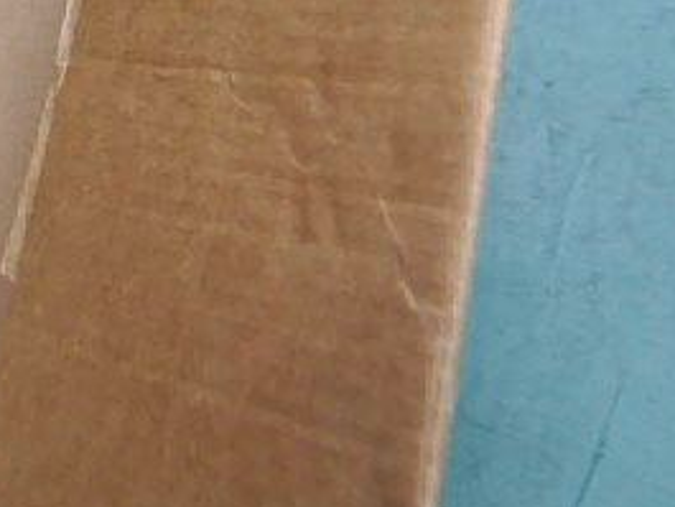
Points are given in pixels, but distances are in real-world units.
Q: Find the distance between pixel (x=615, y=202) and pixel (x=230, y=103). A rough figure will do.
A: 113mm
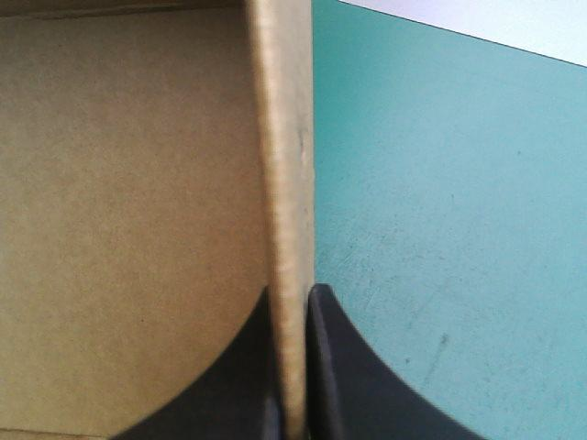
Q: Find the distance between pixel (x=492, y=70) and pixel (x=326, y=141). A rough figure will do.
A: 211mm
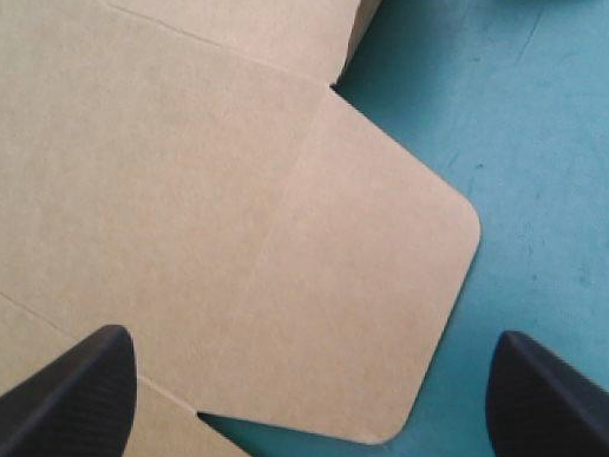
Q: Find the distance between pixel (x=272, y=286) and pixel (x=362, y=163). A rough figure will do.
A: 80mm
